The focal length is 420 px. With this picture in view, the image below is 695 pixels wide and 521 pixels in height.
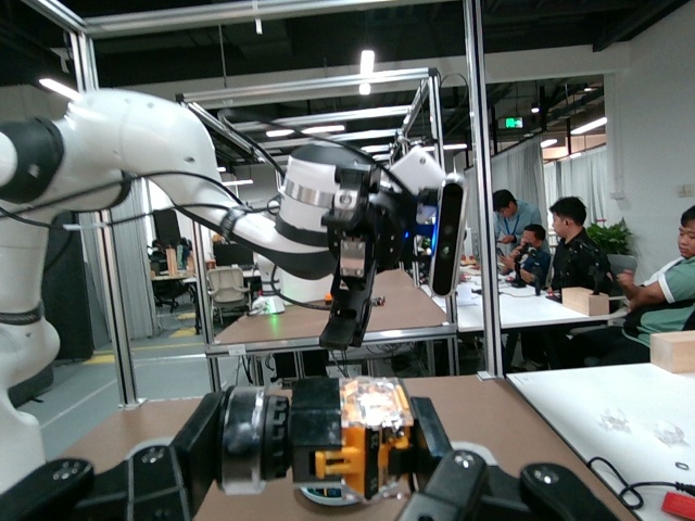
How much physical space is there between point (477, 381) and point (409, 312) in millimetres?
1049

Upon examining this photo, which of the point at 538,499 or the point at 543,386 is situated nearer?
the point at 538,499

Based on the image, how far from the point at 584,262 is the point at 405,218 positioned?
1977mm

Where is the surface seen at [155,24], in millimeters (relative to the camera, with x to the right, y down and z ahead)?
(-583, -715, 1249)

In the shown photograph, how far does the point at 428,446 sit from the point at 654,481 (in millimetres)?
883

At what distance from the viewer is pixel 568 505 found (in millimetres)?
93

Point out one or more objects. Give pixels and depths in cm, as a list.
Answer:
- switch (375, 440): 13.7 cm

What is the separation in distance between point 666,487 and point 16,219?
109.1cm

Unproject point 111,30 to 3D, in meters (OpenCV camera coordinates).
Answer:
(-0.705, -0.684, 1.229)

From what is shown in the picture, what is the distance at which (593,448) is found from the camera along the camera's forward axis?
33.96 inches

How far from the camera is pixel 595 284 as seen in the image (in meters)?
1.977

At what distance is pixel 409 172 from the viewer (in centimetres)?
42.1

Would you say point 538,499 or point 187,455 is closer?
point 538,499

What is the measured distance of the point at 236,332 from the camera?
2.145m

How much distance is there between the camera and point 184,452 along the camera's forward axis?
0.385 ft

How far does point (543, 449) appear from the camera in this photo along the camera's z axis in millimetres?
874

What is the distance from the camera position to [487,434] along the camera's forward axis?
0.959m

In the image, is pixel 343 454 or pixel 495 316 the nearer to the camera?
pixel 343 454
